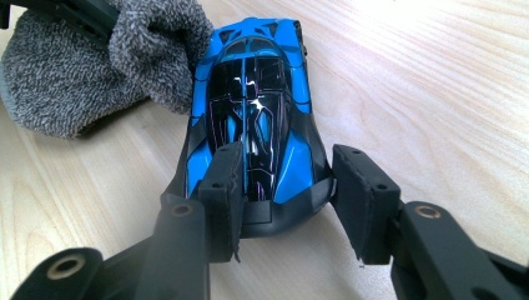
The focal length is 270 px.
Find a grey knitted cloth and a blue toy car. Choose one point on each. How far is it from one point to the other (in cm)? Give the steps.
Grey knitted cloth: pixel (70, 81), depth: about 15.4 cm
Blue toy car: pixel (252, 106), depth: about 12.4 cm
Difference in the image plane: about 10.8 cm
Depth difference = 15.4 - 12.4 = 3.0 cm
Total distance = sqrt(difference in the image plane^2 + depth difference^2) = sqrt(10.8^2 + 3.0^2) = 11.2 cm
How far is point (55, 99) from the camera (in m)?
0.156
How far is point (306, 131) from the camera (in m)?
0.120
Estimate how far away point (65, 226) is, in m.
0.143
